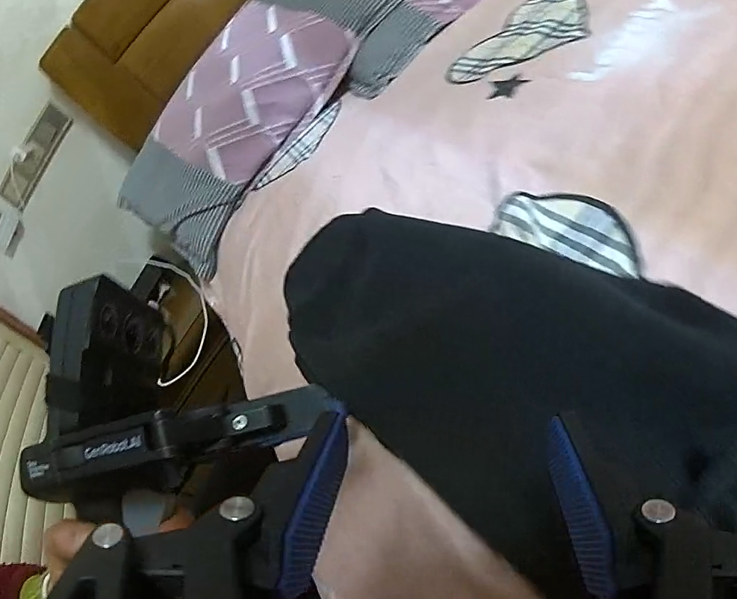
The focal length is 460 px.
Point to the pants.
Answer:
[600, 379]

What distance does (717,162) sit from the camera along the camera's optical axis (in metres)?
0.221

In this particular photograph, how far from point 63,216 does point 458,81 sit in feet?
3.198

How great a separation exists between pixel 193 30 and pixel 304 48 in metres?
0.341

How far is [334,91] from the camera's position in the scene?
76.2 centimetres

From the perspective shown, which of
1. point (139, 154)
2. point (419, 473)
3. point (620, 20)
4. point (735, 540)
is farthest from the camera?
point (139, 154)

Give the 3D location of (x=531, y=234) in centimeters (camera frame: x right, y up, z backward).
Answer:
(11.2, 4.6, -30.2)

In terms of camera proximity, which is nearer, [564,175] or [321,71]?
[564,175]

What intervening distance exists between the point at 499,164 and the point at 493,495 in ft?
0.893

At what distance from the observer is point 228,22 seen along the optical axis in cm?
84.5

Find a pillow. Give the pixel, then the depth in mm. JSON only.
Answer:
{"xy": [272, 95], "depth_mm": 740}

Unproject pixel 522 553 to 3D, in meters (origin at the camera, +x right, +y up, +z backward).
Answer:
(0.068, -0.119, -0.182)

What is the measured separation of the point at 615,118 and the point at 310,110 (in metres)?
0.570

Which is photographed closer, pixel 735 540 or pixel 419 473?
pixel 735 540

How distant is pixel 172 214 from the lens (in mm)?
800

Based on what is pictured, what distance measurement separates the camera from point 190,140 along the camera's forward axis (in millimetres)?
793

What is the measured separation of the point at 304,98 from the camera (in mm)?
739

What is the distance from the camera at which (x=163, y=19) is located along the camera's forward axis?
80.6cm

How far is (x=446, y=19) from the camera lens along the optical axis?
64.6cm
